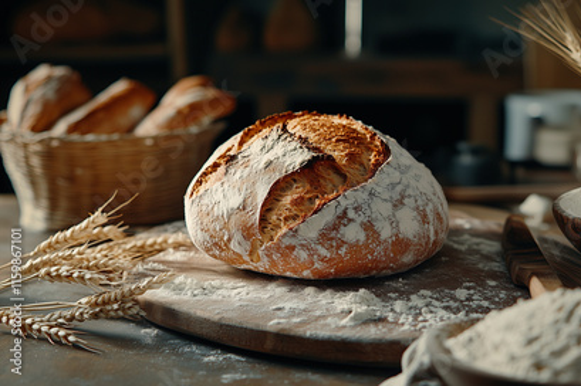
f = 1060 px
Operator: how far the wooden cutting board seen at 337,302 from pixel 249,214
Robot: 11.8cm
Operator: For this image, determine the depth of the wooden cutting board seen at 337,302.
Robot: 90.2cm
Operator: How much distance separates the camera from pixel 537,321?
Robot: 71.8cm
